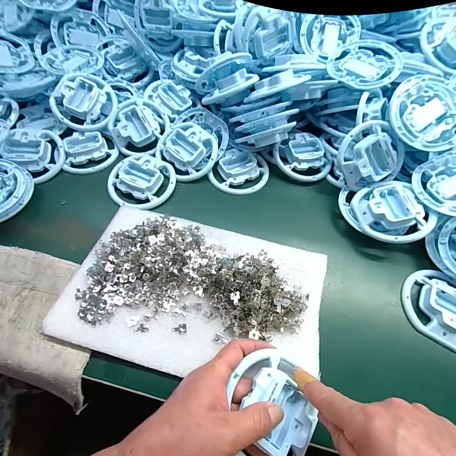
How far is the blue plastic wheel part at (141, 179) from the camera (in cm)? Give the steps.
Edge pixels: (107, 182), (176, 182)
Real size: about 10.7 cm
Size in pixels = 176 - 107 = 69 px
Focal length: about 260 px
Distance = focal length * real size / size in pixels = 260 * 10.7 / 69 = 40.3 cm
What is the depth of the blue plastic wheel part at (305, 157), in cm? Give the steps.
Edge pixels: (272, 157), (331, 157)
Real size: about 10.0 cm
Size in pixels = 331 - 272 = 59 px
Distance = focal length * real size / size in pixels = 260 * 10.0 / 59 = 44.1 cm
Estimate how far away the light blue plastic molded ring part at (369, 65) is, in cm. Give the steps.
Edge pixels: (326, 64), (403, 64)
Real size: about 12.0 cm
Size in pixels = 403 - 326 = 77 px
Distance = focal length * real size / size in pixels = 260 * 12.0 / 77 = 40.5 cm
